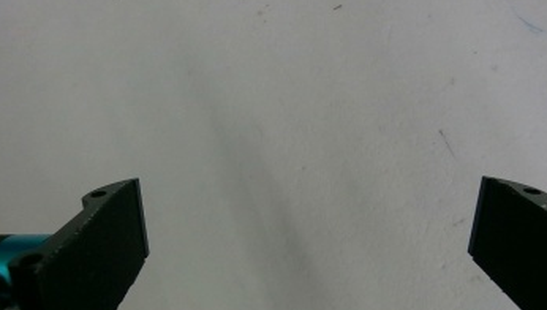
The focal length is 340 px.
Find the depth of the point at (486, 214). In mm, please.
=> 91
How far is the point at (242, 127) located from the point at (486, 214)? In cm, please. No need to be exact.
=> 12
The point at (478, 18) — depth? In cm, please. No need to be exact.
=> 18
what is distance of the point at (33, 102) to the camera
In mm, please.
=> 193
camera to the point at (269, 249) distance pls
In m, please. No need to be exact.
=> 0.17
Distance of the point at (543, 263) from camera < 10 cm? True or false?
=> true
